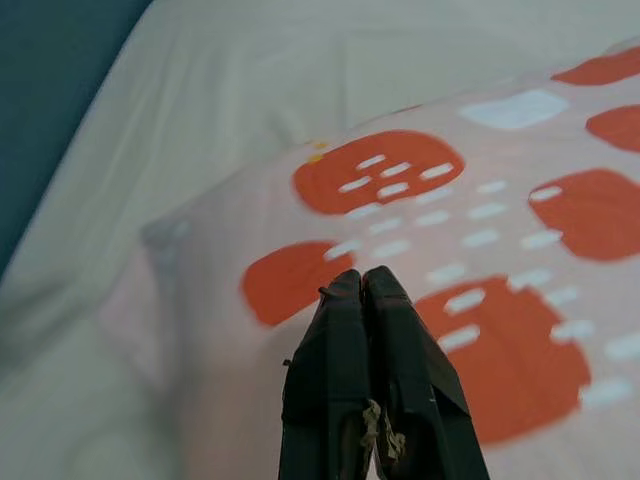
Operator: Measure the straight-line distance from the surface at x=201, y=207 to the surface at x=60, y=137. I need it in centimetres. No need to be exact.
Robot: Just about 40 centimetres.
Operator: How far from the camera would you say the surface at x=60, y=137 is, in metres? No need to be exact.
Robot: The surface at x=60, y=137 sits about 0.54 metres away.
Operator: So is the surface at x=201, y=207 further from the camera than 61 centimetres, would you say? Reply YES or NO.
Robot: NO
